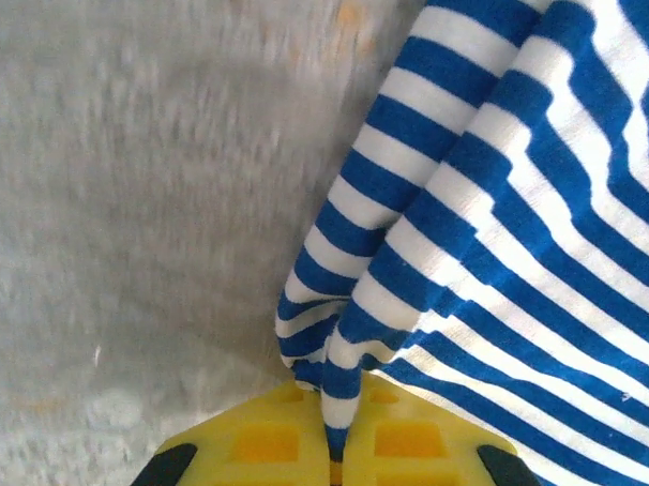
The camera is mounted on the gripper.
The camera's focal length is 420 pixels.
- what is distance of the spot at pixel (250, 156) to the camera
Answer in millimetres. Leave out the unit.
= 70
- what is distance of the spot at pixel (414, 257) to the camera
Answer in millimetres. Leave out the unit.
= 62
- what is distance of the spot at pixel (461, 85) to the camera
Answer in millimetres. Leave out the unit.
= 64
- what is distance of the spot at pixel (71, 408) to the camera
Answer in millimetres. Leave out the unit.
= 82
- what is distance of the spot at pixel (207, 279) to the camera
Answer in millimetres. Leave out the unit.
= 78
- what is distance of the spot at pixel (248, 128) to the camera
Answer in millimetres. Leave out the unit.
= 68
